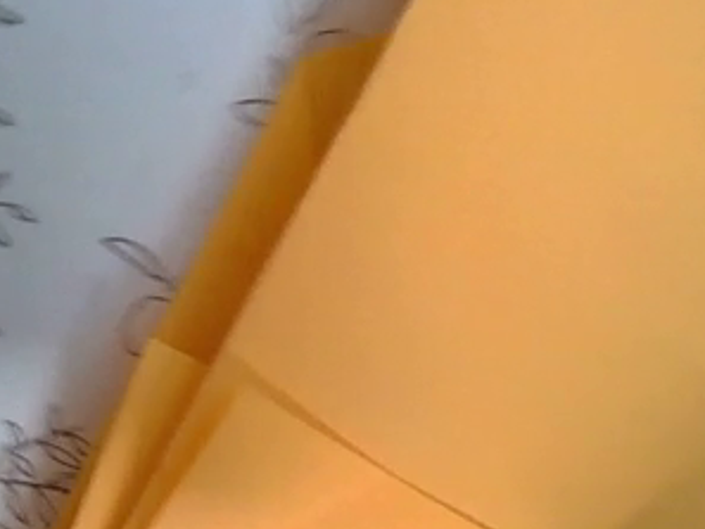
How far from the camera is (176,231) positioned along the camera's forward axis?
0.113 metres

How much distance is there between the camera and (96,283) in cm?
10.5

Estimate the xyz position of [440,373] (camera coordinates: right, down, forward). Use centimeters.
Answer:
(1.2, 1.5, 13.0)

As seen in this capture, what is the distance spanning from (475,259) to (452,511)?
1.39 inches

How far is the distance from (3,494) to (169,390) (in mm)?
24

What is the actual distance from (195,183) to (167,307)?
0.016 meters

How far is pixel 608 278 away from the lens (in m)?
0.148

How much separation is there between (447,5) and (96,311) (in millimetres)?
60

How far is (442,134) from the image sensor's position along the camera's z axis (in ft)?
0.421

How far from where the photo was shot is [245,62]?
0.117 metres

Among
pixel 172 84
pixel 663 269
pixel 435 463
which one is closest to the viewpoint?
pixel 172 84

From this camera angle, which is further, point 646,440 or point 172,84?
point 646,440

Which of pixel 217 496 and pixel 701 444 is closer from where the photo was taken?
pixel 217 496

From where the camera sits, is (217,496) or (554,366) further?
(554,366)

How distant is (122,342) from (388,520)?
44 mm

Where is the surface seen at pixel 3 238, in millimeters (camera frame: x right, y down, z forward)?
(-36, -3, 93)

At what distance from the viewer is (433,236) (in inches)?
5.05

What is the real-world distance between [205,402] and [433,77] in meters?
0.052

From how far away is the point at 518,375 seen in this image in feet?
0.454

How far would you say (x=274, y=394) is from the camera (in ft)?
0.377

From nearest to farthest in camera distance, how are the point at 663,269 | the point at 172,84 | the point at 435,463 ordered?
1. the point at 172,84
2. the point at 435,463
3. the point at 663,269

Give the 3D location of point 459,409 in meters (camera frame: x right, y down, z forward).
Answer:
(0.015, 0.020, 0.132)

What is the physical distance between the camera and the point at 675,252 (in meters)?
0.156
